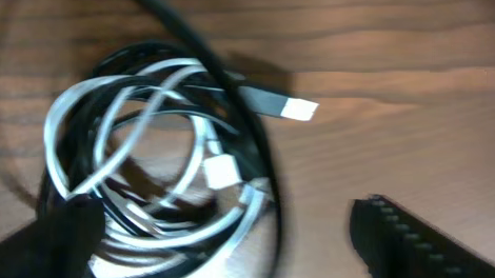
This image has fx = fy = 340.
Operator: Sweeping upward from the bottom border of the picture, would the silver-tipped black plug near column 294, row 110 be reached before the white plug near column 219, row 174?
Robot: no
Operator: Suppose the silver-tipped black plug near column 294, row 110 is centered in the frame; which way should the camera turn to center the coil instead, right or left?
Robot: left
Operator: Scanning the image column by column from left to right, which do you reach first, the coil or the silver-tipped black plug near column 294, row 110?
Robot: the coil
